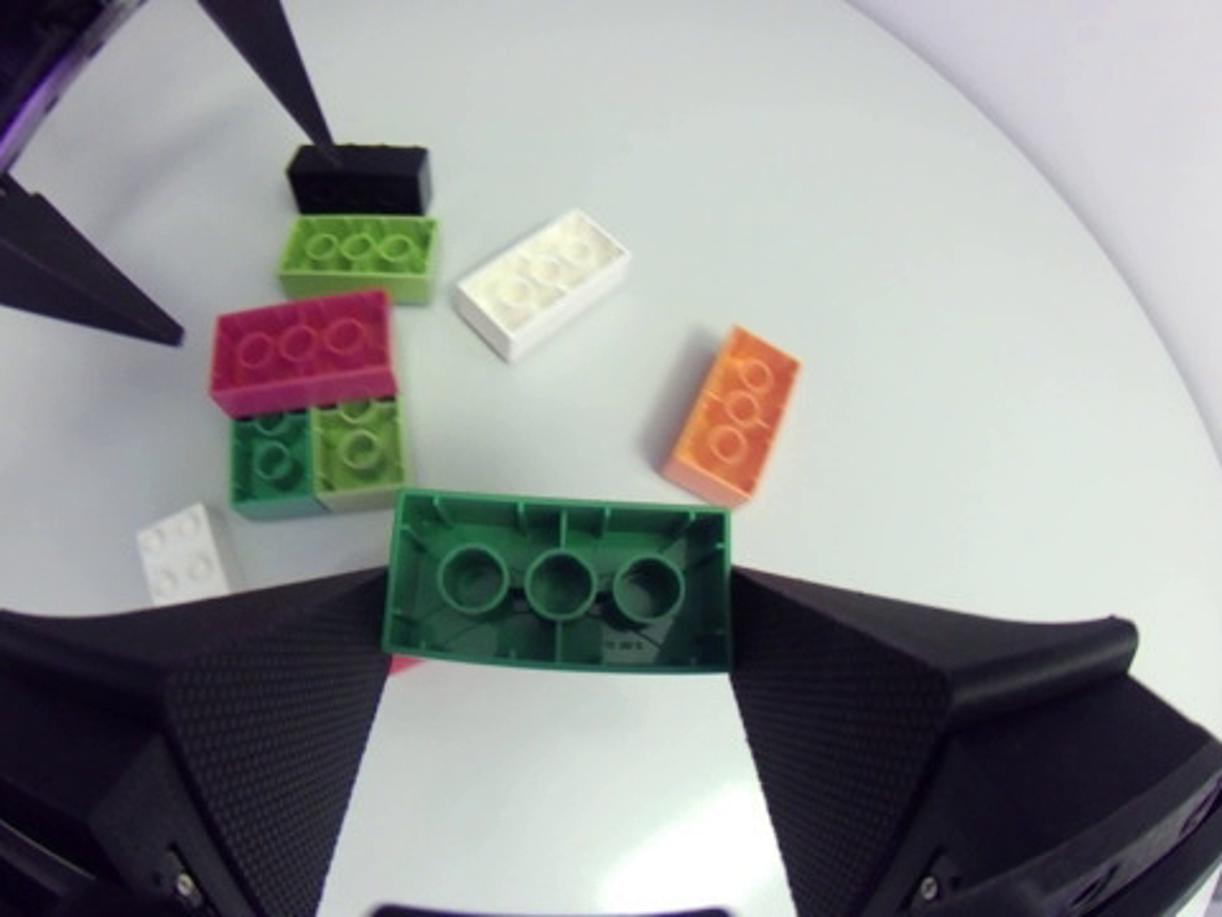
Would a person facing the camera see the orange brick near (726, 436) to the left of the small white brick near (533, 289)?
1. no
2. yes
2
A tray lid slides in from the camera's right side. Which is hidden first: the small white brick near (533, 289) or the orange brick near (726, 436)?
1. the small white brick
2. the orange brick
2
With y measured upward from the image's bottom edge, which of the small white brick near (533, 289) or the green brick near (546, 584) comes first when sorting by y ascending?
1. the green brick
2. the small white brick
1
